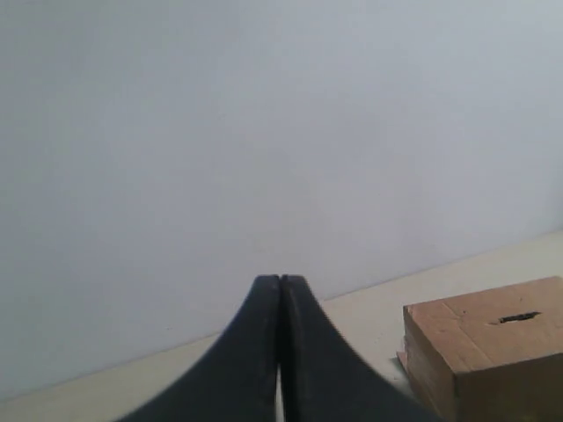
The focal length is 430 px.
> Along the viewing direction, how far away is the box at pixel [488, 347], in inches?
16.5 inches.
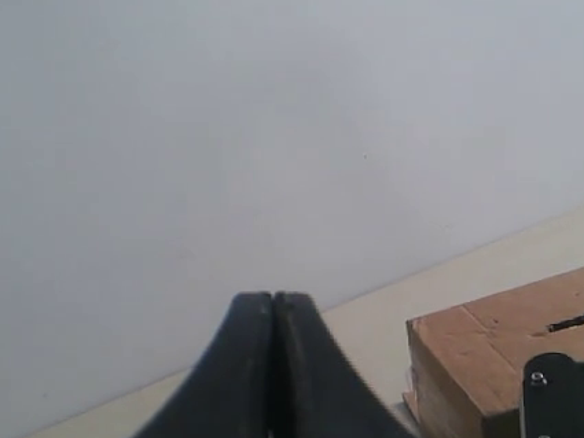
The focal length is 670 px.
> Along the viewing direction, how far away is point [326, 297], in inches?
31.8 inches.
